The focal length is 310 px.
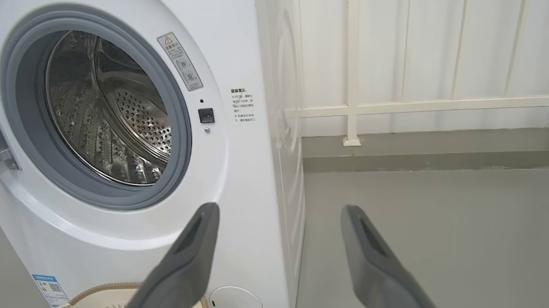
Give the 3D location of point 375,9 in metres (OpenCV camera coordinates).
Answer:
(0.353, -0.502, 1.085)

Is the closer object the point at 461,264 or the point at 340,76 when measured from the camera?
the point at 461,264

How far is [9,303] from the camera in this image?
0.75m

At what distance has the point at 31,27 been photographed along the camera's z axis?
1.441ft

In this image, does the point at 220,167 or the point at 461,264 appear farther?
the point at 461,264

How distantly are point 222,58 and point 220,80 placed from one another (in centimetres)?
2.8

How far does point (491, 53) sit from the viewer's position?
1.08 m

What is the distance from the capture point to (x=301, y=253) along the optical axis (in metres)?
0.80

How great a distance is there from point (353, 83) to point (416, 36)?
26.5cm

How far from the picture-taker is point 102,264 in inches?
23.53

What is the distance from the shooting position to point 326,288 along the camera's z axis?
707 millimetres

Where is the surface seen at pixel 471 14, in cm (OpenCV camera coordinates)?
(66.7, -47.2, 104.7)

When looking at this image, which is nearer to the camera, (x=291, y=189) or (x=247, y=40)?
(x=247, y=40)

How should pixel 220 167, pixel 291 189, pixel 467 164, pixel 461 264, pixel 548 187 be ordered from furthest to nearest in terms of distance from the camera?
pixel 467 164 → pixel 548 187 → pixel 461 264 → pixel 291 189 → pixel 220 167

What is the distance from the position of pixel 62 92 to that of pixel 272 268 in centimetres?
53.9

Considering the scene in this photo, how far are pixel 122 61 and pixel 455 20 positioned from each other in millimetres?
1058

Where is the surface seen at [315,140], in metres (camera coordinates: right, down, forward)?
(0.176, -0.056, 1.341)

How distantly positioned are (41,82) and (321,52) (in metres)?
0.90

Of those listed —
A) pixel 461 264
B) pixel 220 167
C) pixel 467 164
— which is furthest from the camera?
pixel 467 164

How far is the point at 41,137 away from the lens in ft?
1.80

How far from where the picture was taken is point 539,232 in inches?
31.62

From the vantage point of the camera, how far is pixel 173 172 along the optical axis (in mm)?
499

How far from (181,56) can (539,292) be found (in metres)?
0.84
